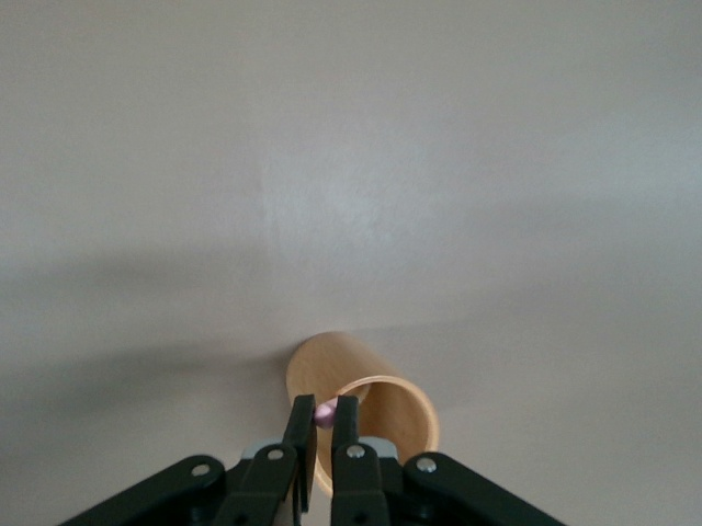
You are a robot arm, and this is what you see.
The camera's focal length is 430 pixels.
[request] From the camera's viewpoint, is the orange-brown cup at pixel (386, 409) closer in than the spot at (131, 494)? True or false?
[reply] False
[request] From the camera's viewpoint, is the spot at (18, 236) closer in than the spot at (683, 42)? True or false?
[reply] True
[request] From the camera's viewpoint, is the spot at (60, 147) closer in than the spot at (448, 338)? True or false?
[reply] True
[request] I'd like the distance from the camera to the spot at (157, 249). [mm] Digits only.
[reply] 328
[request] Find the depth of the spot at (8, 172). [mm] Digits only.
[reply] 301
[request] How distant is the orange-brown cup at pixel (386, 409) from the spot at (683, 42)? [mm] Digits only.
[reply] 472
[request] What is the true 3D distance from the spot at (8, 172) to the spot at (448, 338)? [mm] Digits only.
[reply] 371
